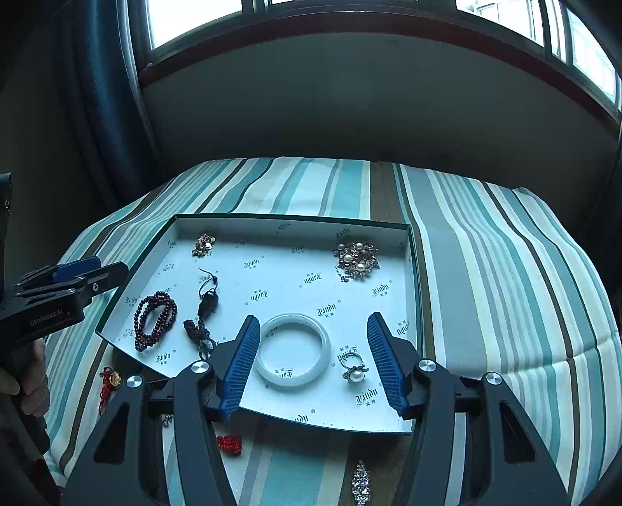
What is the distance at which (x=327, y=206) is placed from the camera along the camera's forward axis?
1.163ft

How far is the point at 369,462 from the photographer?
129 millimetres

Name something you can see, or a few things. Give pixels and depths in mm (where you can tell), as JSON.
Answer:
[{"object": "small red knot", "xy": [229, 444], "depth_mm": 138}, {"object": "sparkling strip", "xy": [360, 483]}, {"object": "pearl cluster brooch", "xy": [356, 258], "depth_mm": 259}, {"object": "white bangle", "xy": [292, 350]}, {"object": "pearl ring", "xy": [353, 368]}]

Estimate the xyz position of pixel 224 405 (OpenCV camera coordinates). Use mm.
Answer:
(-28, 45, 61)

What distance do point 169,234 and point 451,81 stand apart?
2.546 ft

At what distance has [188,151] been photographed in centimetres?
78.3

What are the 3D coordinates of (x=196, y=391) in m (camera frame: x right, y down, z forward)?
(-0.037, 0.041, 0.061)

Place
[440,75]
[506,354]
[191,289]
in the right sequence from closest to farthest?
[506,354], [191,289], [440,75]

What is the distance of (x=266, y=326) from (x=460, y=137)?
74.6 cm

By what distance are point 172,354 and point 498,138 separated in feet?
3.05

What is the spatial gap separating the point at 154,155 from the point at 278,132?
53.6 centimetres

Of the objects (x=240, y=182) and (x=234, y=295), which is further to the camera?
(x=240, y=182)

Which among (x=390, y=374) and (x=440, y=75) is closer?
(x=390, y=374)

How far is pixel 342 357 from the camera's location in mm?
193

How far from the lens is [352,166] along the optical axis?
46.6cm

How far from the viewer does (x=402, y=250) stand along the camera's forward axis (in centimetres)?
26.7

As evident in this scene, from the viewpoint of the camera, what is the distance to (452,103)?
0.49 meters

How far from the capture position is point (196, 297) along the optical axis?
25.0 centimetres
